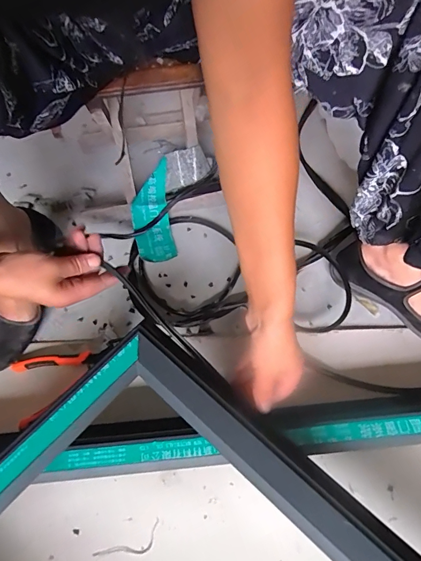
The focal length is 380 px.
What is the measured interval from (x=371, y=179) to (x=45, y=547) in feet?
1.948

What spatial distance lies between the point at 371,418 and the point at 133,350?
0.985ft

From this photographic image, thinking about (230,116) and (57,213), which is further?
(57,213)

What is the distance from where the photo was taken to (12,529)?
1.496 feet

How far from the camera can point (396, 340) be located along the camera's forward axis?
1.942 ft

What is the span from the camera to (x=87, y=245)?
45.2cm

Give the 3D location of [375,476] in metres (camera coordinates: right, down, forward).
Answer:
(0.214, 0.255, 0.489)

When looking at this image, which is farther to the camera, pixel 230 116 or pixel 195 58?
pixel 195 58

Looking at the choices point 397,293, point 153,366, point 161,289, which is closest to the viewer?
point 153,366

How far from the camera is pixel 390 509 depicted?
1.558ft

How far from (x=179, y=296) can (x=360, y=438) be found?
0.333 metres

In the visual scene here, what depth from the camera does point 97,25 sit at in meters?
0.410

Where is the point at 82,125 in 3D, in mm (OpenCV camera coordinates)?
(-280, -340, 824)

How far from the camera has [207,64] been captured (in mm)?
321

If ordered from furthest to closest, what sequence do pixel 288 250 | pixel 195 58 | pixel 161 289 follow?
pixel 161 289 → pixel 195 58 → pixel 288 250

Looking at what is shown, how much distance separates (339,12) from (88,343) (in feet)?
1.704

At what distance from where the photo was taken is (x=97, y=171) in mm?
782

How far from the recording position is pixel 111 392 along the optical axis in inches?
16.60

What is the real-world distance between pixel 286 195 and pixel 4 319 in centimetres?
44.5

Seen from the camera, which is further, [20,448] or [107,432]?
[107,432]

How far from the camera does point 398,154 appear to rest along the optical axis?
0.424 metres

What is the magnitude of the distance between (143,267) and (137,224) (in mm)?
86

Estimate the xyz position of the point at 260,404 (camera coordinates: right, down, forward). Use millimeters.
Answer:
(57, 142, 429)
